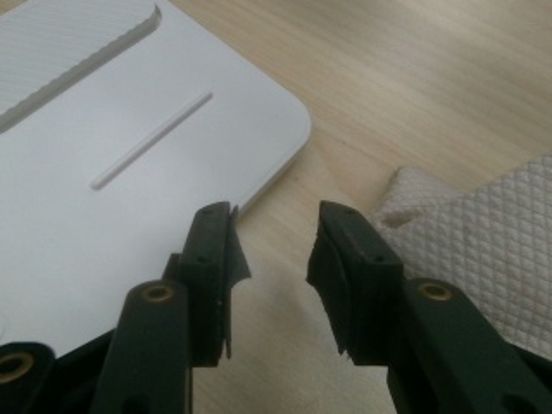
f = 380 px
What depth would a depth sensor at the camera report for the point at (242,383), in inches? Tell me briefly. Along the camera's viewing axis, the point at (242,383) is 4.5 in out.
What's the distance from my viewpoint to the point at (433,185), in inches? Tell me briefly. The point at (433,185) lies at roughly 5.5 in from the camera.
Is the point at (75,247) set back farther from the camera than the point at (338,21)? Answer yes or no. No
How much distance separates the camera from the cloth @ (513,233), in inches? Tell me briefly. The z-distance from the camera to the cloth @ (513,233) is 4.5 in.
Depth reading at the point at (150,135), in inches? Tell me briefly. The range from the camera to the point at (150,135) is 5.0 in.
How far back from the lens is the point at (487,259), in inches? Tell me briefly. In this image, the depth of the point at (487,259) is roughly 4.5 in.
